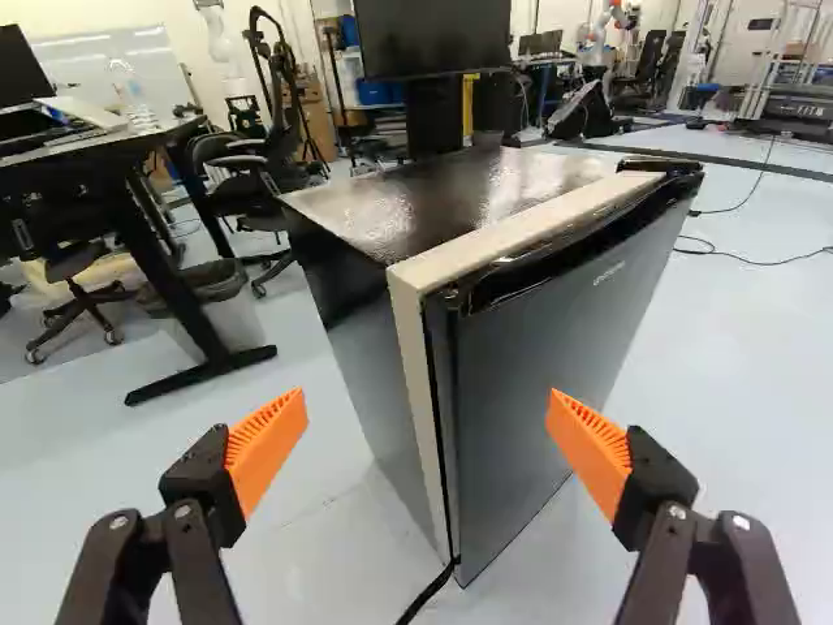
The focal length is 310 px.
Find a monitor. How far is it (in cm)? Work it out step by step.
Position in the image: (426, 38)
Opposite edges: (359, 39), (509, 39)
Size in pixels = 509 - 359 = 150 px
True size ≈ 160.3 cm
Distance from the camera = focal length × true size / size in pixels = 310 × 160.3 / 150 = 331.3 cm
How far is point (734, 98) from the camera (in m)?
4.961
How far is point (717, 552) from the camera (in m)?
0.097
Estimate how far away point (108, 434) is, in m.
1.103
